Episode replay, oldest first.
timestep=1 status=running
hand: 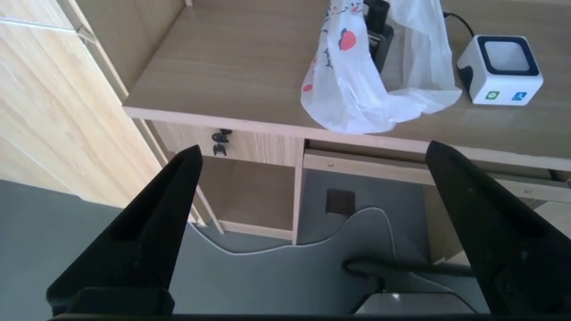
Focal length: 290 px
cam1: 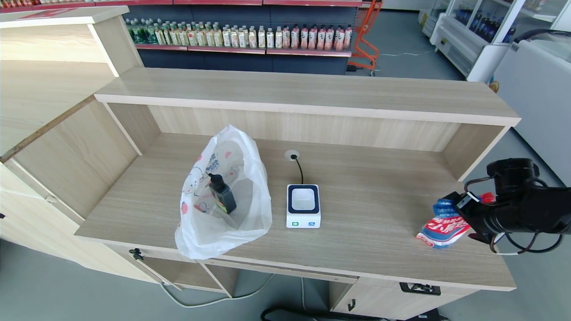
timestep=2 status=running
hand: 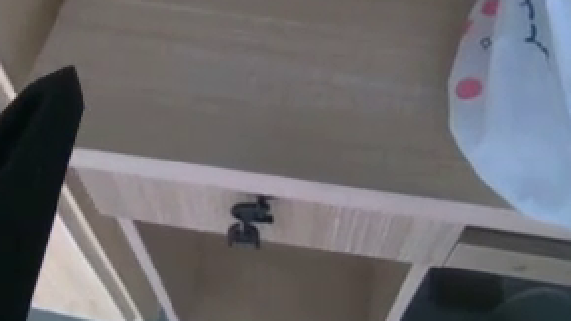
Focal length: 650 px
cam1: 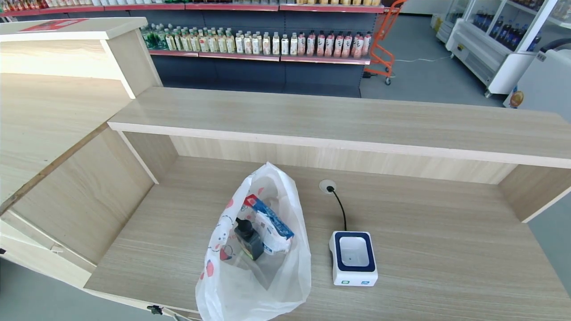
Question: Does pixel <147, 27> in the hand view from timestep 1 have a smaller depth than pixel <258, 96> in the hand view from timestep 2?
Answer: no

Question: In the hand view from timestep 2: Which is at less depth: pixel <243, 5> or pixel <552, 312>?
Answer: pixel <243, 5>

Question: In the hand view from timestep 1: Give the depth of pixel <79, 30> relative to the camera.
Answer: 45.1 cm

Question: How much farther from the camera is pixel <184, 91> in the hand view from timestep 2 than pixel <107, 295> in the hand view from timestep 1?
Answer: 38.8 cm

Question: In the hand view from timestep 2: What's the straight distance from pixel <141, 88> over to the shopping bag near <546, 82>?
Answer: 26.2 cm

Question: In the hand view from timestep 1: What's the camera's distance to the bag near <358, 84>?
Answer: 39.9 cm

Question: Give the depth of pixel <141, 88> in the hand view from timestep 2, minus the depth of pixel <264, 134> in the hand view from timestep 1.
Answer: -8.0 cm

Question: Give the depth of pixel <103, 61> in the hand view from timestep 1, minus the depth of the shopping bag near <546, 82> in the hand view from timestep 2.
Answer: 11.3 cm

